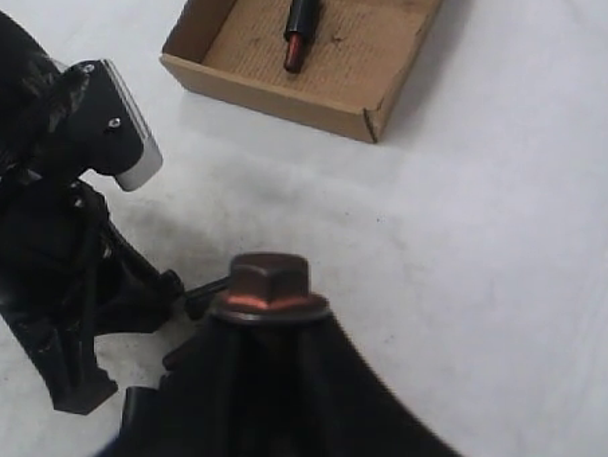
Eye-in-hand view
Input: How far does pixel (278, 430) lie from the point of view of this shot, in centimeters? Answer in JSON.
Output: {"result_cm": 11.4}
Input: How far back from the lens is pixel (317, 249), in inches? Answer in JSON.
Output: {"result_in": 15.4}
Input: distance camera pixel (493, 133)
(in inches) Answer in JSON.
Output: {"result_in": 15.5}
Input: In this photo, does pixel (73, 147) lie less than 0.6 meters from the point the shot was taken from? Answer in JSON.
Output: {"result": true}
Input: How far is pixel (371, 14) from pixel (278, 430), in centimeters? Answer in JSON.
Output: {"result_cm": 38.1}
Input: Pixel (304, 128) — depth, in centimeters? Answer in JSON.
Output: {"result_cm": 42.6}
